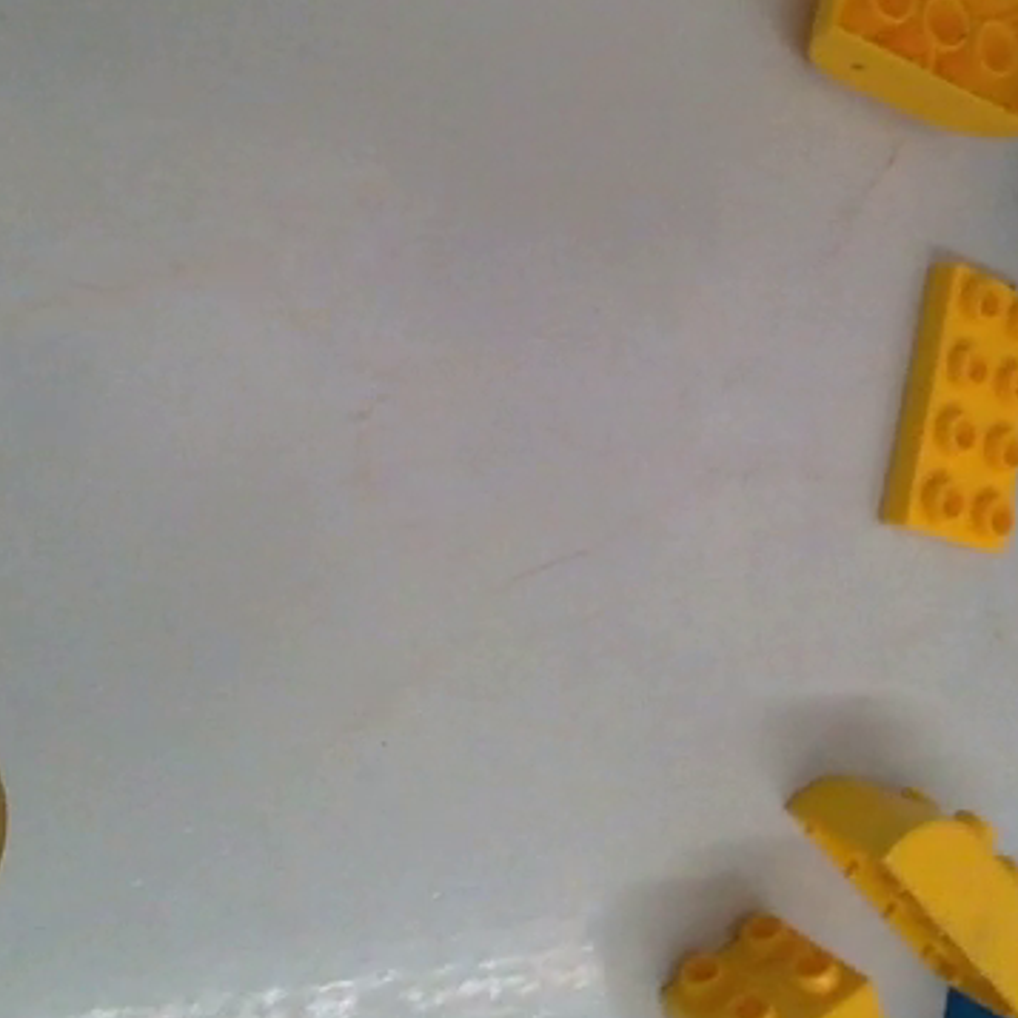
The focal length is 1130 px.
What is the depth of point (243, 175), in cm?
20.2
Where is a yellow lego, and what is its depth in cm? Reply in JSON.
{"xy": [931, 32], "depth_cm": 24.7}
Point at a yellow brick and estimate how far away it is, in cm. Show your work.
Location: (950, 483)
Opposite edges: (943, 538), (994, 280)
Apparent span = √((994 − 943)² + (538 − 280)²) = 263 px
Real span ≈ 6.2 cm
Depth = focal length × real span ÷ apparent span = 1130 × 6.2 ÷ 263 = 26.6 cm
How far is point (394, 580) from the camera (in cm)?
21.1
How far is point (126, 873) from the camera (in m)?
0.189
